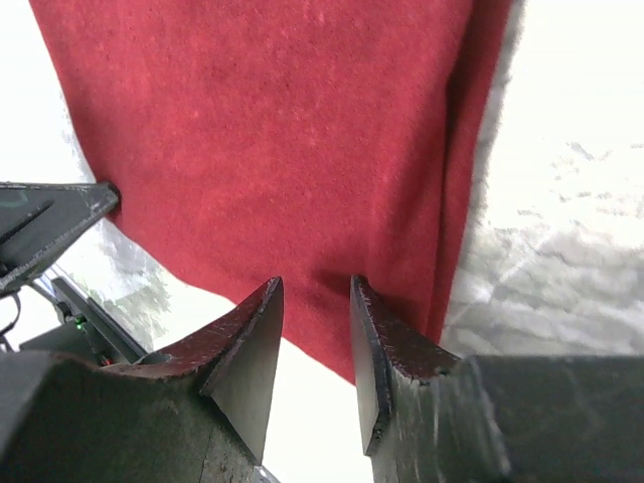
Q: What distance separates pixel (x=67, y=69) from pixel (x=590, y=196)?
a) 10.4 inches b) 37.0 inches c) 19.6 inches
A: a
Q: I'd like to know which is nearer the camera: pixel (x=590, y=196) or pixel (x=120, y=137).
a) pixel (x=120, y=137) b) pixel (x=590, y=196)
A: b
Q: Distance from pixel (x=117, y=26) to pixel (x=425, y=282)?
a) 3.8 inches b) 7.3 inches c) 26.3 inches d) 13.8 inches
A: b
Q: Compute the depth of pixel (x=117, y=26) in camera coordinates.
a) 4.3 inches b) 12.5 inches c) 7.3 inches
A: c
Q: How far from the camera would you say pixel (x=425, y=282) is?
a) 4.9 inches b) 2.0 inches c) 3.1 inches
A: a
